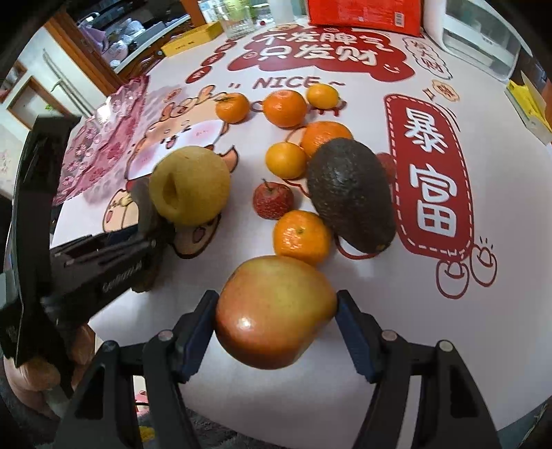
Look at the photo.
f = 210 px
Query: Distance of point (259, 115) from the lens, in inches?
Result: Point (259, 115) sits about 8.6 inches away.
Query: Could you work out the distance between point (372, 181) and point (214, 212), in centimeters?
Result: About 11.8 centimeters, straight-line.
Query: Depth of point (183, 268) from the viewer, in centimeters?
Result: Maybe 17.9 centimeters.
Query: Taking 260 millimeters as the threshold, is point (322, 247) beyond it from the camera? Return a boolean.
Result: false
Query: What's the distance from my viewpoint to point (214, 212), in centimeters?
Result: 16.3 centimeters, roughly.
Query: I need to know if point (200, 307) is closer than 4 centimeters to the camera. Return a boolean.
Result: false
